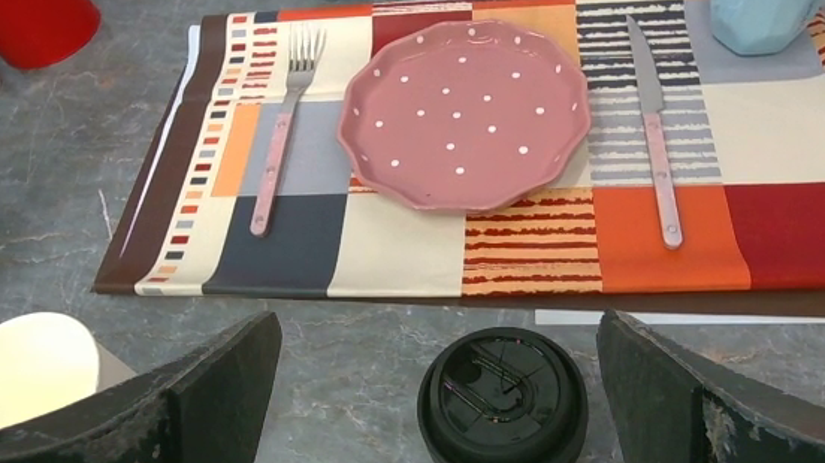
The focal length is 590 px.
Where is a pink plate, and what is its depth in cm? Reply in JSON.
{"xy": [467, 115], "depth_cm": 46.5}
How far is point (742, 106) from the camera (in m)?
0.45
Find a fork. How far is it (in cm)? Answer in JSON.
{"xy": [307, 42], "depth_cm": 54.1}
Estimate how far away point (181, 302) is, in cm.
42.4
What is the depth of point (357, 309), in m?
0.40
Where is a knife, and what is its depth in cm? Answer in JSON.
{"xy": [646, 70], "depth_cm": 47.3}
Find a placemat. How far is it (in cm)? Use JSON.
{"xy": [788, 202], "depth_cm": 39.8}
